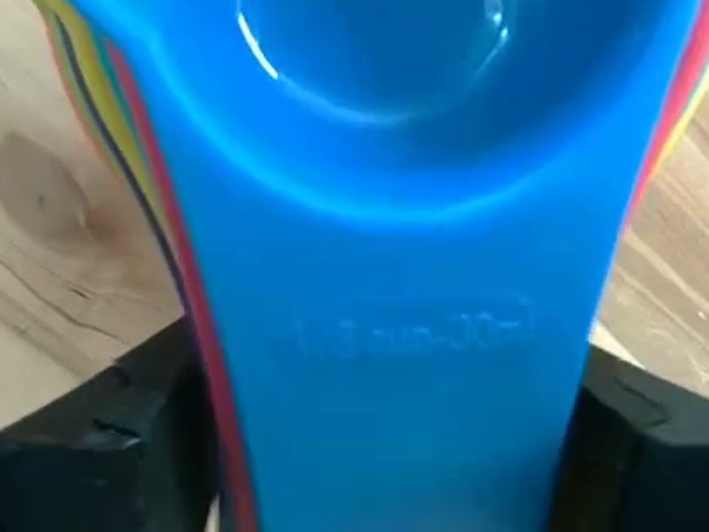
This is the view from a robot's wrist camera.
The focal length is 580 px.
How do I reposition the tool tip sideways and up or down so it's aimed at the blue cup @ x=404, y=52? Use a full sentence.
The lateral and vertical move bringing the gripper in line with the blue cup @ x=404, y=52 is 0.2cm to the right and 5.0cm up.
